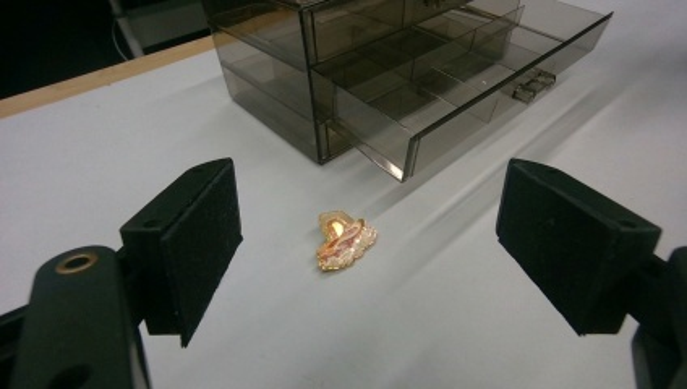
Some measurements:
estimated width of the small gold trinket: 2.6cm
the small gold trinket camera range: 19.3cm
